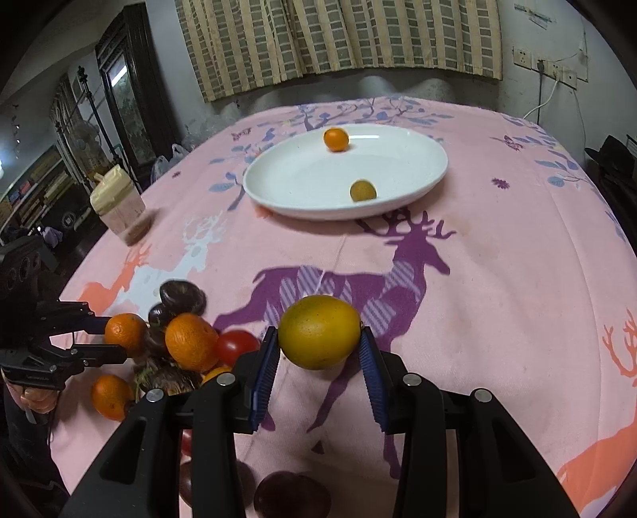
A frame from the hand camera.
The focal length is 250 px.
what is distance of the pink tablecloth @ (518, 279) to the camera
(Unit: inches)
6.0 inches

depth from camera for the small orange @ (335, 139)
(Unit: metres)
0.328 metres

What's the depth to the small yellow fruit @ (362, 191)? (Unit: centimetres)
22.5 centimetres

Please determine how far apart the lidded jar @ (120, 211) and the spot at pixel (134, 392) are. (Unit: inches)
11.1 inches

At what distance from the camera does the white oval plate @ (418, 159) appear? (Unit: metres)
0.279 metres

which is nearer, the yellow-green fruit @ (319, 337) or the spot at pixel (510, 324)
the yellow-green fruit @ (319, 337)

